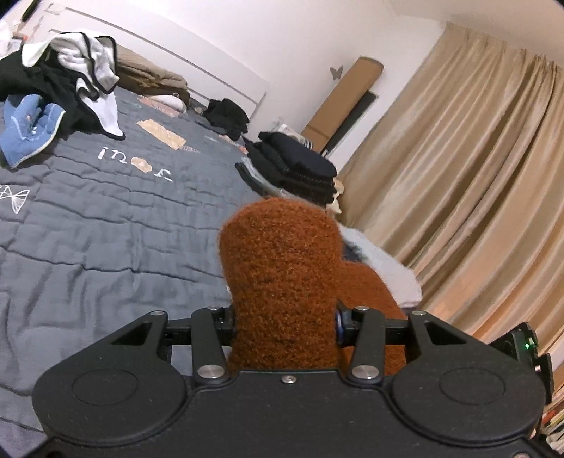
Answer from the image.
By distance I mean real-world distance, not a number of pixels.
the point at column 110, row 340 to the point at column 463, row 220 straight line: 61.2in
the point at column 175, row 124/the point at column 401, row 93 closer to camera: the point at column 175, row 124
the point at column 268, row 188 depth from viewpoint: 34.4in
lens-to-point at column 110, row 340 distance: 2.7in
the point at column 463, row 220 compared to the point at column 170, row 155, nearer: the point at column 170, row 155
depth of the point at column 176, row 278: 12.9in
